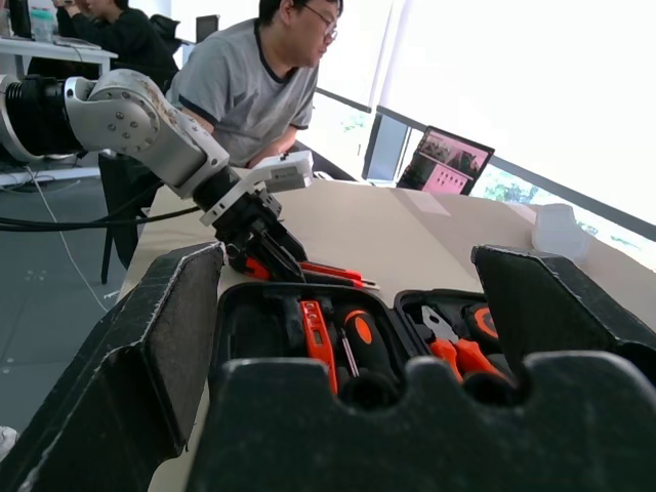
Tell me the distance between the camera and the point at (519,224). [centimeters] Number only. 74.5
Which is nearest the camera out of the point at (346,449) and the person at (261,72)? point at (346,449)
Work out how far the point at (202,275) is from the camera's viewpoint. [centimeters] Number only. 8.7
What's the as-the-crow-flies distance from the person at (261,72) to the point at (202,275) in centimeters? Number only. 93.7
